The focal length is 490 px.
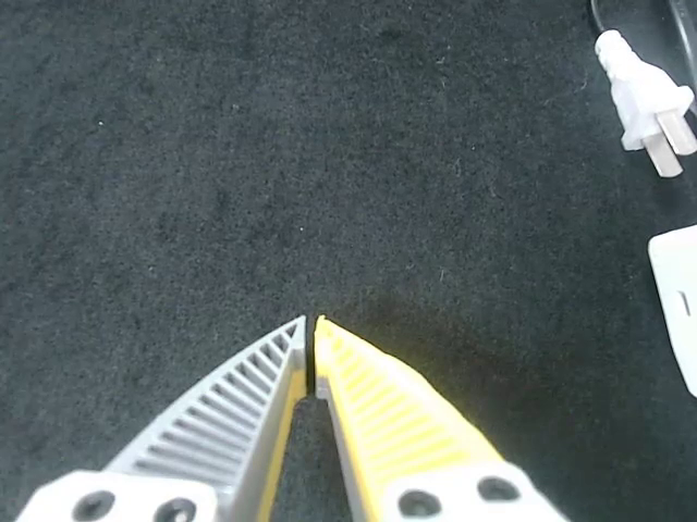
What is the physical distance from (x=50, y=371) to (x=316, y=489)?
8.5 centimetres

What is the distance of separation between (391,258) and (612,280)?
0.07 metres

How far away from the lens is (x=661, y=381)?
0.14 m

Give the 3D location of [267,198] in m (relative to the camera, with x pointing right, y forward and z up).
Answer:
(-0.022, 0.158, 0.018)

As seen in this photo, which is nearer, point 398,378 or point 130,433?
point 398,378

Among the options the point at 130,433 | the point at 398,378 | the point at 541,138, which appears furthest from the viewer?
the point at 541,138

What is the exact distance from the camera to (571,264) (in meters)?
0.15

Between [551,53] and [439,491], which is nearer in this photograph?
[439,491]

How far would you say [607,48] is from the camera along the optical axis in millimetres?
164

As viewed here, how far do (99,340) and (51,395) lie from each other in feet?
0.07

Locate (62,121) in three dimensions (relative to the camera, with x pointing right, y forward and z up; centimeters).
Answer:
(-9.1, 16.5, 4.4)

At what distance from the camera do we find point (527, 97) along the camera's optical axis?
0.543ft

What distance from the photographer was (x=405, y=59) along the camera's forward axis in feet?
0.55

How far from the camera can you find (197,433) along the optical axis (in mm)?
89

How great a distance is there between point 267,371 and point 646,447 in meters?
0.11

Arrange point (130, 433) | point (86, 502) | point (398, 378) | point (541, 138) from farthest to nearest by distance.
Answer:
point (541, 138), point (130, 433), point (398, 378), point (86, 502)

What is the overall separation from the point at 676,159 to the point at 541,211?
4.9cm

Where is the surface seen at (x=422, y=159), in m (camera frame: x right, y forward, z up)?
(0.028, 0.161, 0.031)

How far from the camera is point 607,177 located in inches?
6.27

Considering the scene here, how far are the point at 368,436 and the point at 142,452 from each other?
1.54 inches

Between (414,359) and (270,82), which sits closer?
(414,359)

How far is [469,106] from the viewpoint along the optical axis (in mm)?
165

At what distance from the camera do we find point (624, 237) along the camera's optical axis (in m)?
0.15
